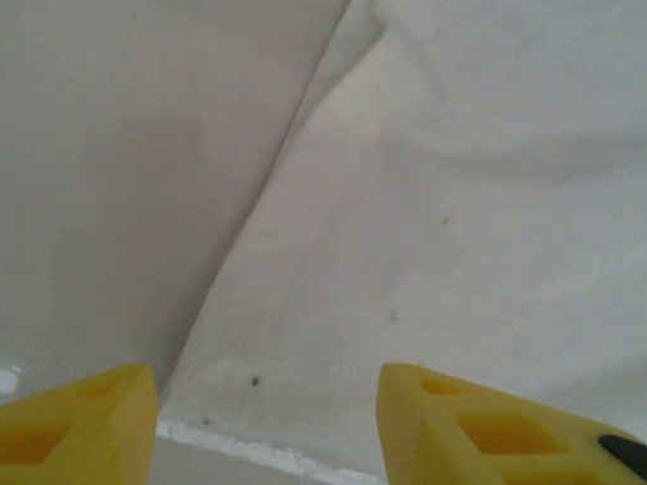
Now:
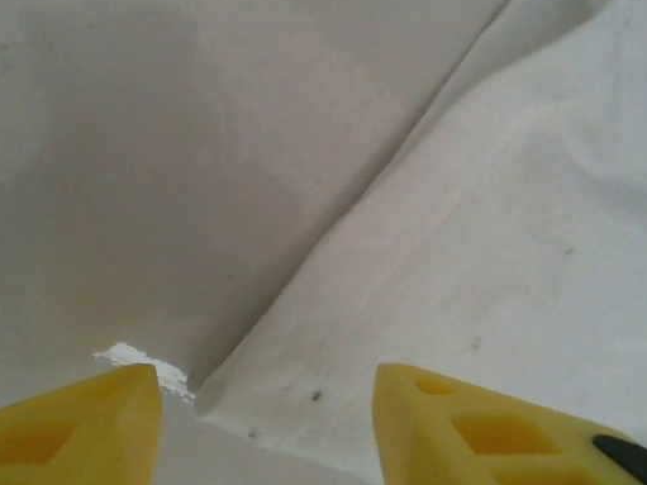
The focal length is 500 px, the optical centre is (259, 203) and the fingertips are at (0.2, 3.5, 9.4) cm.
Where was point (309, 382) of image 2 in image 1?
[246, 369]
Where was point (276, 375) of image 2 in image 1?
[215, 367]
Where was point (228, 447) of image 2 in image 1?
[187, 435]
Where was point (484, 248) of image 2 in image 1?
[370, 232]
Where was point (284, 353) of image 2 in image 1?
[218, 347]
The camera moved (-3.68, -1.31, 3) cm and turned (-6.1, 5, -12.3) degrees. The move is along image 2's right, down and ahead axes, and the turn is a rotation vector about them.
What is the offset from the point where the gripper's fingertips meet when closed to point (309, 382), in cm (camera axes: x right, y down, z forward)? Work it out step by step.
Same point in image 1: (246, 369)
Lens distortion: small
Corrected for the turn = (246, 369) rotated by (6.1, -5, 12.3) degrees = (175, 302)
Shift in x = 175 - 309 = -134 px
Pixels from centre = 175 - 259 = -84 px
Depth = (focal length × move right - pixels from centre × move ahead) / shift = (500 × (-3.68) - (-84) × 3) / (-134) = (-1840 - (-252)) / (-134) = -1588 / (-134) = 11.9 cm
Right of the camera = (x - centre x) × depth / focal length = (309 - 259) × 11.9 / 500 = 1.2 cm
Down from the camera = (y - centre y) × depth / focal length = (382 - 203) × 11.9 / 500 = 4.3 cm
From the fingertips = (right, down, depth) - fingertips = (1.2, 4.3, 11.9) - (0.2, 3.5, 9.4) = (1.0, 0.8, 2.5) cm
Between the fingers? no
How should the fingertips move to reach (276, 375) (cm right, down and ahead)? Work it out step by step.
Same point in image 1: (215, 367)
Lens distortion: small
Corrected for the turn = (215, 367) rotated by (6.1, -5, 12.3) degrees = (145, 295)
Shift in x = 145 - 276 = -131 px
Pixels from centre = 145 - 259 = -114 px
Depth = (focal length × move right - pixels from centre × move ahead) / shift = (500 × (-3.68) - (-114) × 3) / (-131) = (-1840 - (-342)) / (-131) = -1498 / (-131) = 11.4 cm
Right of the camera = (x - centre x) × depth / focal length = (276 - 259) × 11.4 / 500 = 0.4 cm
Down from the camera = (y - centre y) × depth / focal length = (375 - 203) × 11.4 / 500 = 3.9 cm
From the fingertips = (right, down, depth) - fingertips = (0.4, 3.9, 11.4) - (0.2, 3.5, 9.4) = (0.2, 0.4, 2.0) cm
Between the fingers? no
